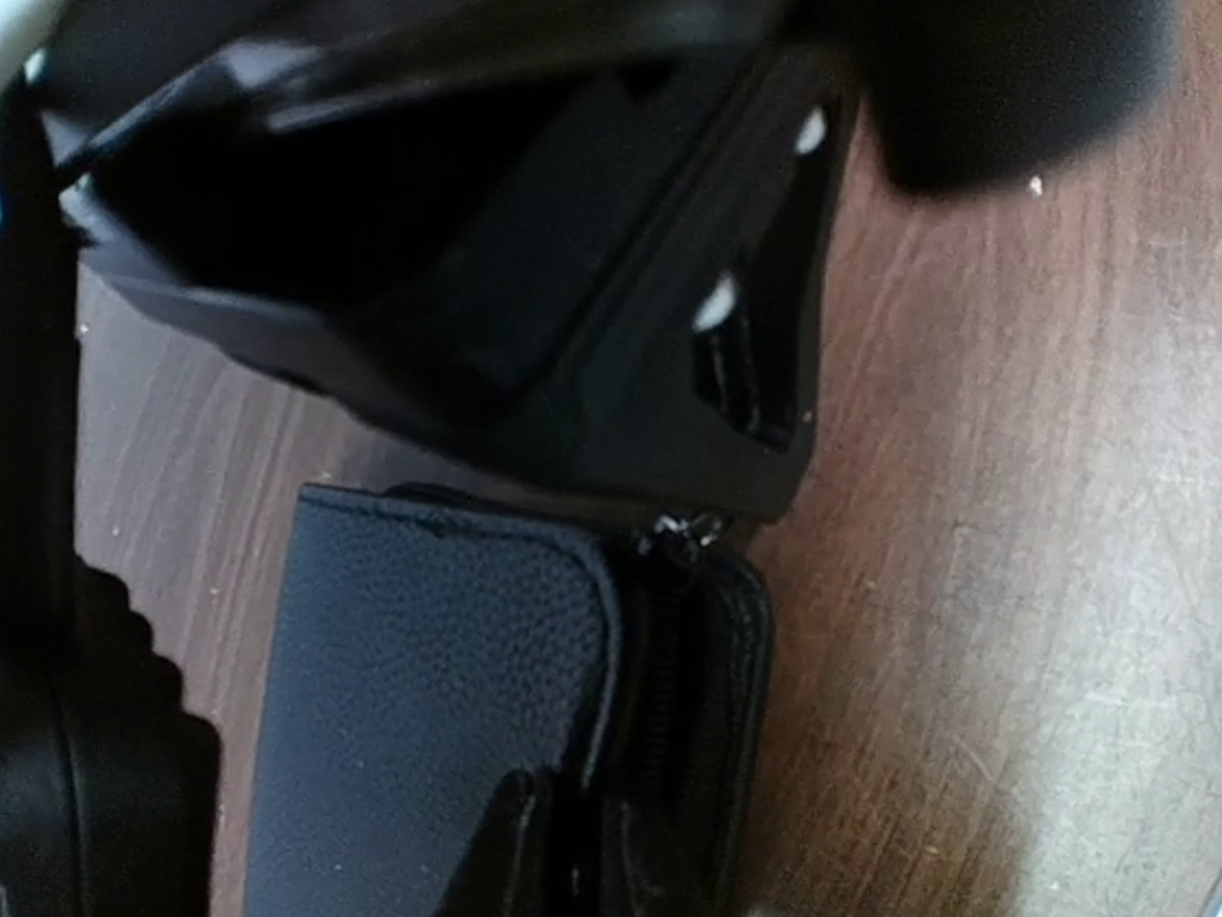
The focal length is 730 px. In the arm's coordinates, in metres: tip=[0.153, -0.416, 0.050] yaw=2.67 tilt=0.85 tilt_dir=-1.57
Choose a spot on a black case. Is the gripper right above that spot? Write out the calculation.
Black case: at (515, 704)
Where the gripper would land: (572, 802)
Error right in the picture ≈ -0.007 m
Error up in the picture ≈ 0.014 m
Picture right, in the arm's axes = (cos(yaw), sin(yaw)) = (cos(2.67), sin(2.67)) = (-0.891, 0.454)
Picture up, in the arm's axes = (-sin(yaw), cos(yaw)) = (-0.454, -0.891)
Move = error right × picture right + error up × picture up = -0.007 × (-0.891, 0.454) + 0.014 × (-0.454, -0.891) = (0.000, -0.016) m
New position = tip + move = (0.153, -0.416) + (0.000, -0.016) = (0.153, -0.432) m
Length of the move = √(0.000² + (-0.016)²) = 0.016 m
Lined up (within 0.02 m)? 0.016 < 0.02, so yes
